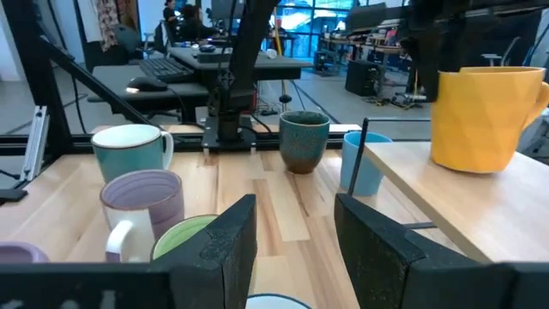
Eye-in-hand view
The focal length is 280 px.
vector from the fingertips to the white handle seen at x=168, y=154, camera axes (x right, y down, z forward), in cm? [-19.0, -2.2, 37.1]
